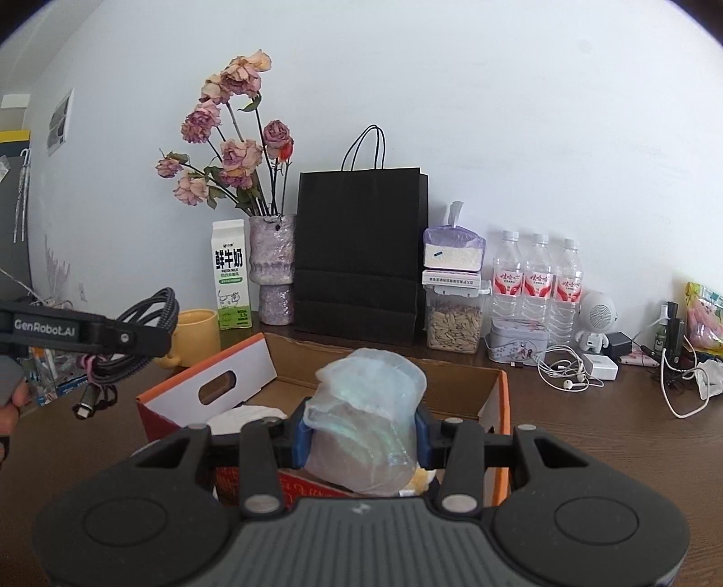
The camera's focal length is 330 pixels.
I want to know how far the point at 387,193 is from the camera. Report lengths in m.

0.567 meters

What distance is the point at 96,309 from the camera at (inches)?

47.9 inches

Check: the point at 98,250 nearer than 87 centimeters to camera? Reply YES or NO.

NO

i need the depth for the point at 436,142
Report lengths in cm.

60.1 centimeters

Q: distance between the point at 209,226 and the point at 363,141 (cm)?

49.0 centimeters

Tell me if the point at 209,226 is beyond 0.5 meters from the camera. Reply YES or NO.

YES

